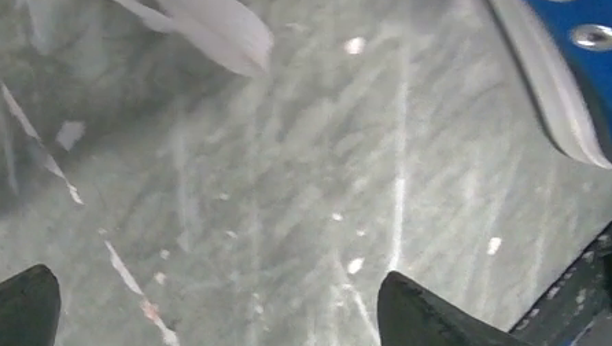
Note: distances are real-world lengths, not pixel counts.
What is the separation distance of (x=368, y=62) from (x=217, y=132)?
0.234 ft

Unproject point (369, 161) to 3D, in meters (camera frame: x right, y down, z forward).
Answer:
(0.026, -0.005, 0.252)

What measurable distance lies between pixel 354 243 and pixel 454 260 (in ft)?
0.26

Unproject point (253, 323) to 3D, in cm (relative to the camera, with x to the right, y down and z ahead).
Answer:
(-2.2, 6.0, 23.4)

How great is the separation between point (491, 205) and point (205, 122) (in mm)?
184

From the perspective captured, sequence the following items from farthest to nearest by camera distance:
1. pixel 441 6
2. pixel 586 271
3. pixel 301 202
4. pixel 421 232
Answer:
pixel 586 271, pixel 421 232, pixel 441 6, pixel 301 202

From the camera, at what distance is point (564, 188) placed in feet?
1.21

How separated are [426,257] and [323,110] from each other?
108mm

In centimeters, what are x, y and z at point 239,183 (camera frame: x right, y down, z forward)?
(-2.4, 0.4, 21.1)

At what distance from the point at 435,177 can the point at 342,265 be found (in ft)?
0.21

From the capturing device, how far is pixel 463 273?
322mm

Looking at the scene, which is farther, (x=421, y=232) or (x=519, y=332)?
(x=519, y=332)

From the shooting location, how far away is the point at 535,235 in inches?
14.22

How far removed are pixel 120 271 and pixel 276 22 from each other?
9.8 centimetres

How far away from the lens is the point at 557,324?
1.359ft

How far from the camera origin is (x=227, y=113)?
200 millimetres

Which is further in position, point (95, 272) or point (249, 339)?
point (249, 339)

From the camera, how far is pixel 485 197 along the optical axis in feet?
1.03

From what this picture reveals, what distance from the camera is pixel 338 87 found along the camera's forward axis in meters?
0.23

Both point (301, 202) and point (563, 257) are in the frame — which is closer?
point (301, 202)

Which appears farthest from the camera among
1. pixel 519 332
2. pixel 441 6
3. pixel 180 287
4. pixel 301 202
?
pixel 519 332

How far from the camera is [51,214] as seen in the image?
16.9 centimetres

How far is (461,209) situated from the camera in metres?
0.30
